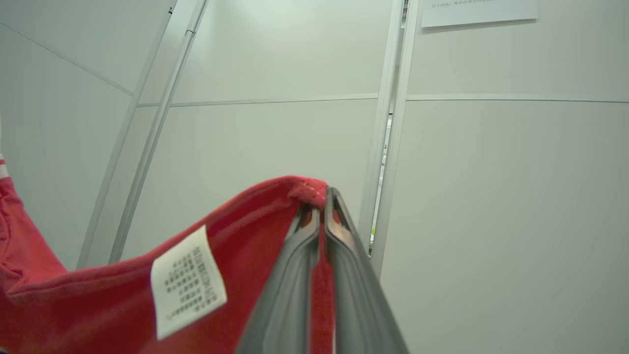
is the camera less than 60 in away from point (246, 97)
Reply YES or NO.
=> YES.
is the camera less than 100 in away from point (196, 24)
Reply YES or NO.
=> YES.
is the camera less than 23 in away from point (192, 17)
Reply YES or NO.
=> NO.
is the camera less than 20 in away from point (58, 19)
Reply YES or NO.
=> NO.
